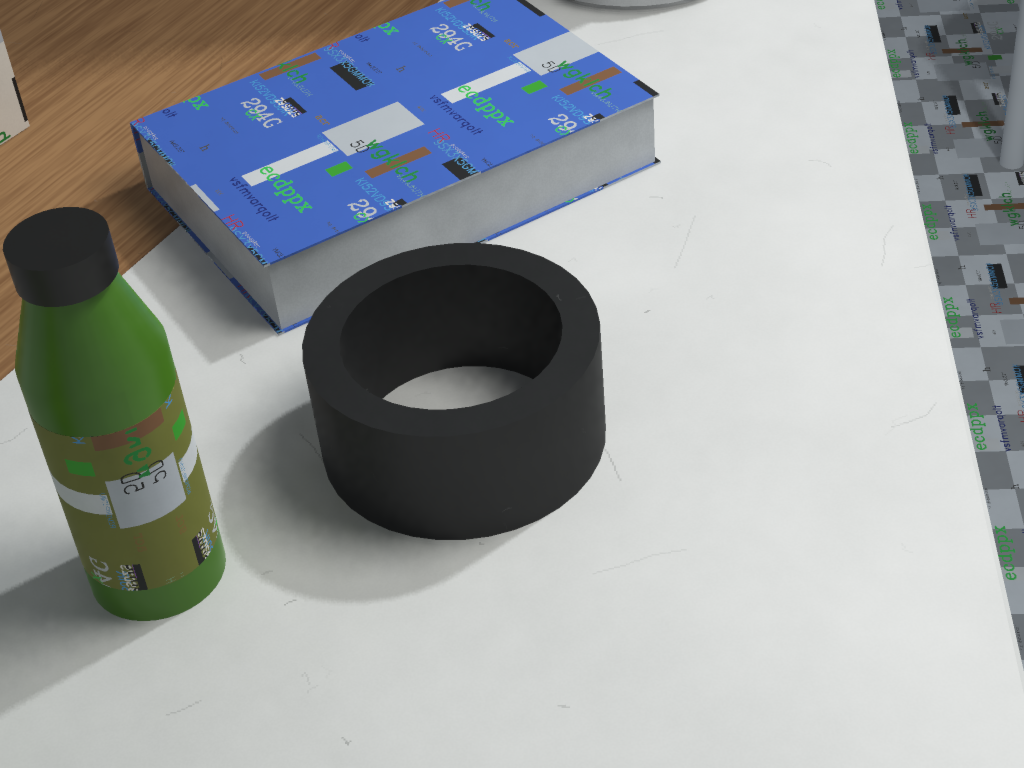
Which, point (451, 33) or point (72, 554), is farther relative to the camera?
point (451, 33)

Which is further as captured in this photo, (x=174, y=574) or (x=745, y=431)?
(x=745, y=431)

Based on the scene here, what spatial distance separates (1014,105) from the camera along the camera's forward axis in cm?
207.2

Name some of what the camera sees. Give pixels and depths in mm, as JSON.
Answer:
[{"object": "book", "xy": [393, 147], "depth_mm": 706}]

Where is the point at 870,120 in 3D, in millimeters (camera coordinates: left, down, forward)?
(-154, -114, 756)

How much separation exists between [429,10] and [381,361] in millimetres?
219

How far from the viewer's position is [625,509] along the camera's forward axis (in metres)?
0.594

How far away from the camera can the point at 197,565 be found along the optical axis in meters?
0.568

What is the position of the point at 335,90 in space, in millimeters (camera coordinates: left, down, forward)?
(75, -124, 742)

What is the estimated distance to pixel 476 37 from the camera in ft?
2.512

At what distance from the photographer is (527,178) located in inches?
27.85

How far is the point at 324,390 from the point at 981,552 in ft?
0.723

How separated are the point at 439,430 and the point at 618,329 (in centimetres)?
12.8

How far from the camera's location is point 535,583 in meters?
0.572

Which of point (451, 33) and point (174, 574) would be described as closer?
point (174, 574)

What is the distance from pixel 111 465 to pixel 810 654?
0.725 feet

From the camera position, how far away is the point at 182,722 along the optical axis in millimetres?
541

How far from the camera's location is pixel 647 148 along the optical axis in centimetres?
73.7
